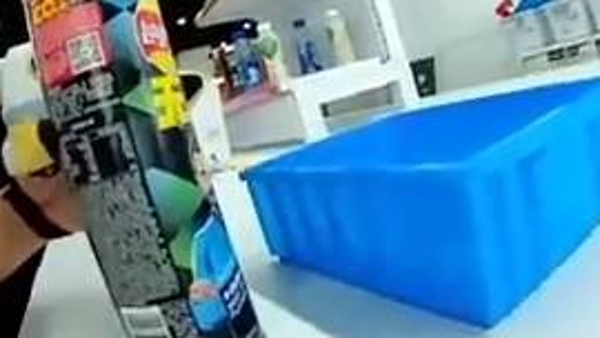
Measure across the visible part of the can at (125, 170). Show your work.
True size ≈ 5.2 cm
Edge pixels: (76, 186), (191, 150)
Size in the image = √((191 - 76)² + (186 - 150)²) = 121 px
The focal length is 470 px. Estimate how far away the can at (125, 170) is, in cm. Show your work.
Distance from the camera = focal length · true size / size in the image = 470 · 5.2 / 121 = 20.2 cm
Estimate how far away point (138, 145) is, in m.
0.19
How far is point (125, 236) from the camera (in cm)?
18.7
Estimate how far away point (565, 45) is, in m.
2.22
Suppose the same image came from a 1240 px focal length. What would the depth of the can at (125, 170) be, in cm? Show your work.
Distance from the camera = focal length · true size / size in the image = 1240 · 5.2 / 121 = 53.3 cm
